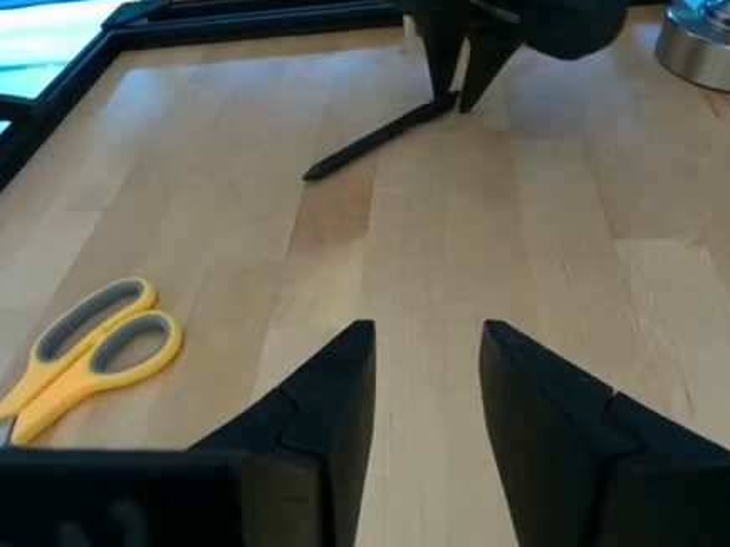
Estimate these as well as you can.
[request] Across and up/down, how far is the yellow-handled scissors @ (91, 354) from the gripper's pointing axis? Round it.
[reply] It's 6 inches left and 4 inches down.
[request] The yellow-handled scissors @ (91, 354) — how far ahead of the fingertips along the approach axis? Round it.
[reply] Roughly 6 inches ahead of the tips.
